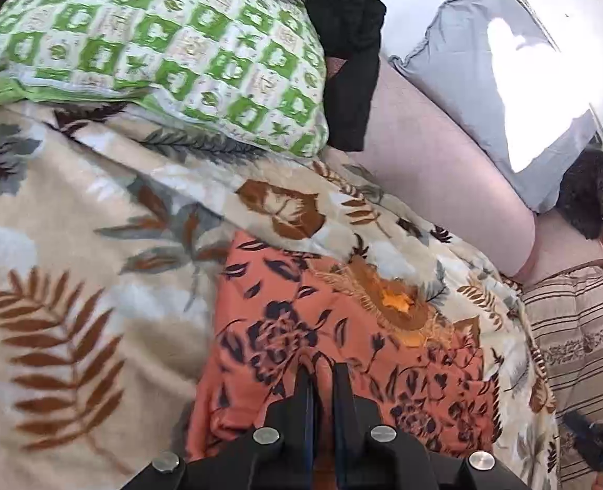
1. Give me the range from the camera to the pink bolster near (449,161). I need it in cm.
58.1 centimeters from the camera.
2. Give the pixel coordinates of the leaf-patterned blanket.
(58,265)
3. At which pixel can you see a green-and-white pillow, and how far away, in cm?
(152,46), 25.9 centimeters
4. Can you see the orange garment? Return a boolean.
True
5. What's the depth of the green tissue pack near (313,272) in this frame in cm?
There isn't a green tissue pack in this view.
